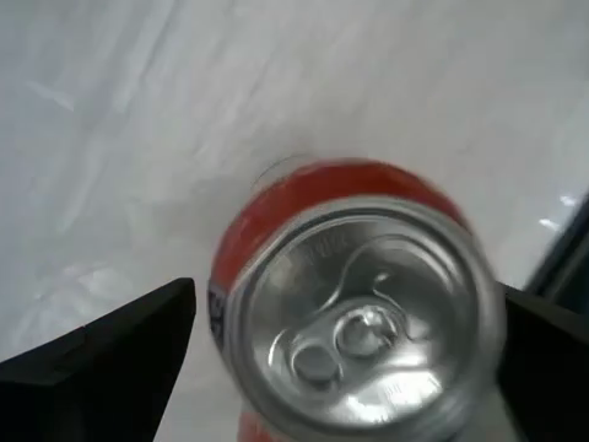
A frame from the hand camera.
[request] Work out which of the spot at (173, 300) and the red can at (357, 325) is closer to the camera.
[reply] Looks like the red can at (357, 325).
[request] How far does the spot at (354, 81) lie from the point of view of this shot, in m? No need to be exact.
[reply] The spot at (354, 81) sits about 0.19 m away.
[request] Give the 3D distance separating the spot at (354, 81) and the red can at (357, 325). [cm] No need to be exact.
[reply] Close to 15 cm.
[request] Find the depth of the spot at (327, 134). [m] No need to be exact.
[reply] Estimated at 0.19 m.
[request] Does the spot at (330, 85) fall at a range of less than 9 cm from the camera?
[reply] no
